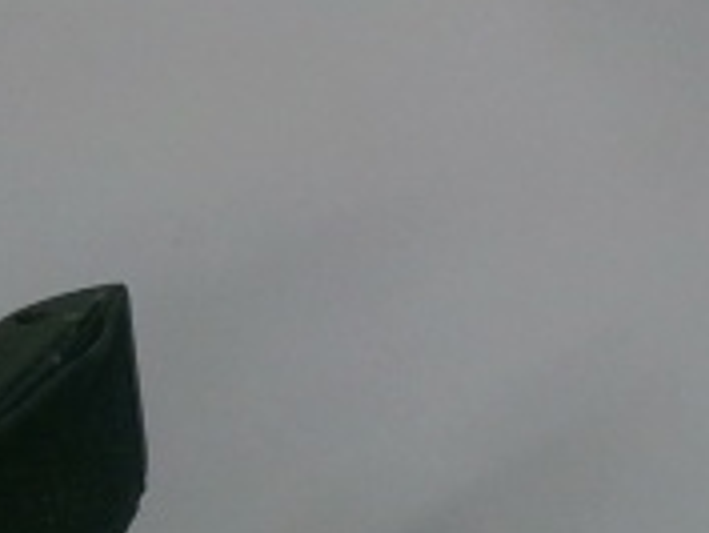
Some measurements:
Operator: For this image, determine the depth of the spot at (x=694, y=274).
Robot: 19.3 centimetres
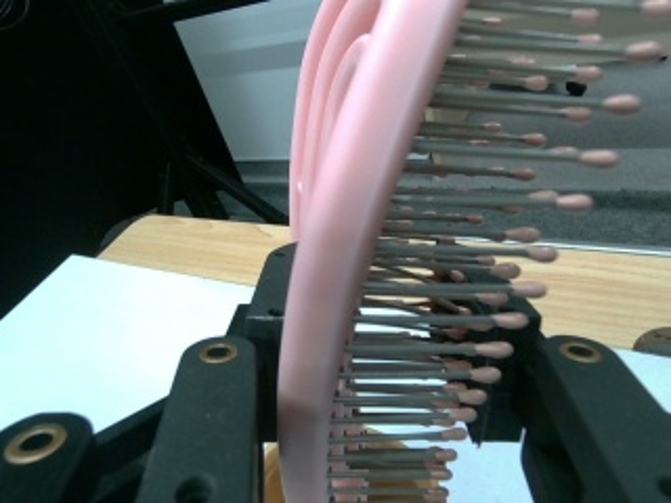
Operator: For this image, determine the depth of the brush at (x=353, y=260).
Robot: 5.7 centimetres
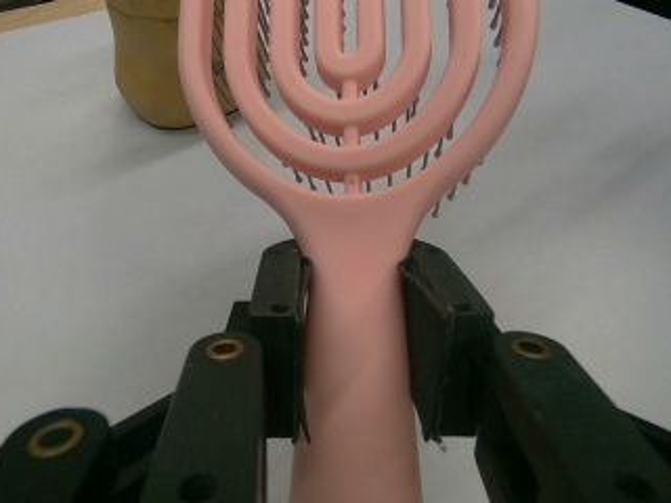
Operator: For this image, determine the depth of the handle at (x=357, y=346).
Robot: 8.0 centimetres
